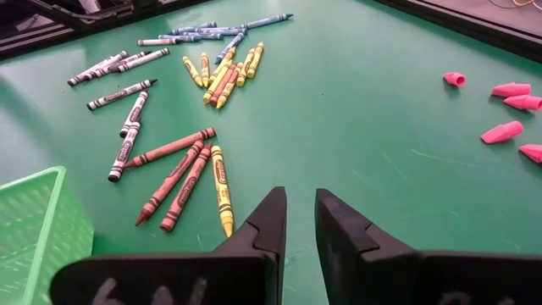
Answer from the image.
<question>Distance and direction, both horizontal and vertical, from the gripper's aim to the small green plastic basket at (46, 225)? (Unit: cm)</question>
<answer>left: 13.9, down: 3.4</answer>
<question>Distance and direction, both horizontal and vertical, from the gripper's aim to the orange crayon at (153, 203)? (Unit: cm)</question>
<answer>left: 10.9, down: 5.8</answer>
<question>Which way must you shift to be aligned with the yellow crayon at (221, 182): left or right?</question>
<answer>left</answer>
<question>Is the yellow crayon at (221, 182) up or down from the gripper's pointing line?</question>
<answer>down</answer>
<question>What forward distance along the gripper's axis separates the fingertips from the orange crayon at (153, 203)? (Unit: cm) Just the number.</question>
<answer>9.9</answer>
